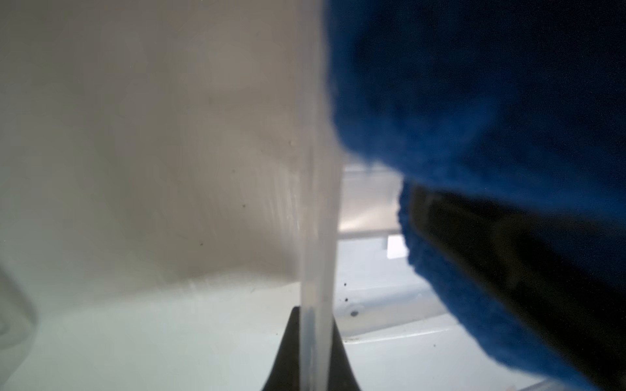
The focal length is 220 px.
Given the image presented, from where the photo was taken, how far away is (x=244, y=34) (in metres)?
0.065

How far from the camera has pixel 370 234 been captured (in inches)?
4.11

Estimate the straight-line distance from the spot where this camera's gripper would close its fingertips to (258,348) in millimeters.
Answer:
51

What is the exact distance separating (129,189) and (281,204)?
5.3cm

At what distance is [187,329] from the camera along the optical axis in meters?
0.106

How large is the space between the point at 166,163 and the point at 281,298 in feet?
0.258

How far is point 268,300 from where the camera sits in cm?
11.1

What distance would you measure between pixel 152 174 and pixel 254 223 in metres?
0.039

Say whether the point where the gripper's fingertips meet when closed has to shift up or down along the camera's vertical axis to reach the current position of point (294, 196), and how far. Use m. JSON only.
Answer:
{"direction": "up", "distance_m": 0.050}

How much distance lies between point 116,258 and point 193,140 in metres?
0.055

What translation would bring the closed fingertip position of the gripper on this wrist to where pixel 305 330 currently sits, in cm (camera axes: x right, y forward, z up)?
(-0.4, 1.3, -1.2)

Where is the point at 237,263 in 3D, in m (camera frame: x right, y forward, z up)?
(-0.034, 0.098, -0.029)

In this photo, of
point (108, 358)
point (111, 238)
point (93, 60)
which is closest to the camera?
point (93, 60)

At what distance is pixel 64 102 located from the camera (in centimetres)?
6.2

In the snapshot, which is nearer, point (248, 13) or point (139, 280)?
point (248, 13)

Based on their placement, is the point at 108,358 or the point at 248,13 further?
the point at 108,358

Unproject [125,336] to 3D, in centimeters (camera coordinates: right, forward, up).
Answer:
(-8.5, 9.9, -6.0)

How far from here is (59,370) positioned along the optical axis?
9.7cm

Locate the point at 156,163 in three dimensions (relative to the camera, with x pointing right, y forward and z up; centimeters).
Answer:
(-5.3, 7.3, 1.0)

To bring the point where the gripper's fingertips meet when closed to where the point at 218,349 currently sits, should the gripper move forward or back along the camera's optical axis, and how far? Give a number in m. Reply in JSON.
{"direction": "forward", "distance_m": 0.020}

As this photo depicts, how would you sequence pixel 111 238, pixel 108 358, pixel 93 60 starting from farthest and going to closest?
pixel 108 358 → pixel 111 238 → pixel 93 60

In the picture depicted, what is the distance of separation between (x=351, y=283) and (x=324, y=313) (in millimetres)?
20

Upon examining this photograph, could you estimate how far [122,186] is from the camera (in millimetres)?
74

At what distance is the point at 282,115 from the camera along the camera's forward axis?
3.01 inches

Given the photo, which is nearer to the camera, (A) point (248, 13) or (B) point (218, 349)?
(A) point (248, 13)

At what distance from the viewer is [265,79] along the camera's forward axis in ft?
0.232
